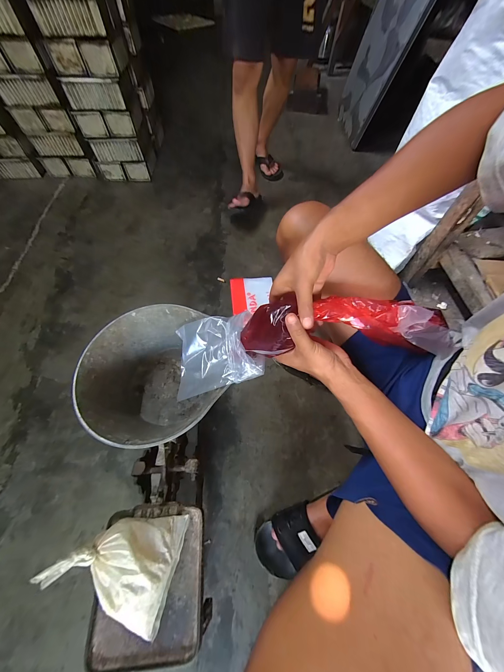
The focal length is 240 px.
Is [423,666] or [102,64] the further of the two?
[102,64]

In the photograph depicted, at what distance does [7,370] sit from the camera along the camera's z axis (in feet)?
2.270

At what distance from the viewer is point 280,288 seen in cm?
36.3

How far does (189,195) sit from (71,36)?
595mm

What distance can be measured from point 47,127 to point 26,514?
4.953 feet

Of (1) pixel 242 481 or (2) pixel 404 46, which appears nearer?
(1) pixel 242 481

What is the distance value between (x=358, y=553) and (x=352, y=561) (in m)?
0.012

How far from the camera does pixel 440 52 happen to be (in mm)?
1036

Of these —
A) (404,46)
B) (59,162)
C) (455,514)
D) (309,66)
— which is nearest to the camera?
(455,514)

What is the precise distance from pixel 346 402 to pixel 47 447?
2.356ft

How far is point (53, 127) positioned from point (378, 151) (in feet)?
5.449

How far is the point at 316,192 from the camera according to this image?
1227mm

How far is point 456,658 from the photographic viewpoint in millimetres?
208

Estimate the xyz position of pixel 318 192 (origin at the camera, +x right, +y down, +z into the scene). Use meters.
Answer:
(0.346, -0.741, 1.228)

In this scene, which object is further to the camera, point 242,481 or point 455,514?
point 242,481

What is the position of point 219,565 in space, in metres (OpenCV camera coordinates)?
(-0.067, 0.473, 0.488)

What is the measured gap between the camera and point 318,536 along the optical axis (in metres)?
0.467

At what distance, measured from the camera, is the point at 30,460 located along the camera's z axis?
1.900ft

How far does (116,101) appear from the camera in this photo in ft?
3.172

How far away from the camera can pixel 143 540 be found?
0.356 meters

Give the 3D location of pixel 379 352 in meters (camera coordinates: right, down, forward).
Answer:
(0.234, 0.031, 0.436)

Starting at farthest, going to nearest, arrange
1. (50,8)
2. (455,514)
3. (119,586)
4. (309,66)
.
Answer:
1. (309,66)
2. (50,8)
3. (119,586)
4. (455,514)

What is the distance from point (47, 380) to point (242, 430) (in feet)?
1.898
